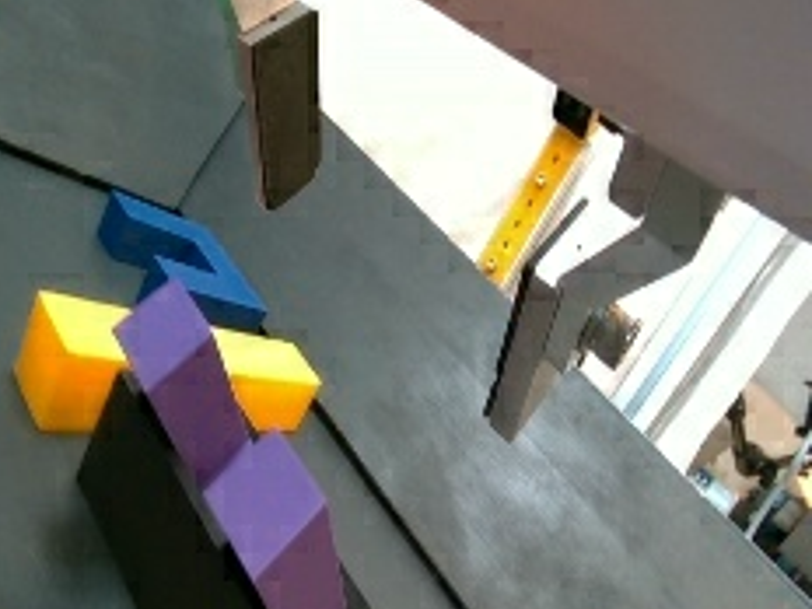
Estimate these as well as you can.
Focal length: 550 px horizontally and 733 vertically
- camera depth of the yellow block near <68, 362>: 9.9 in
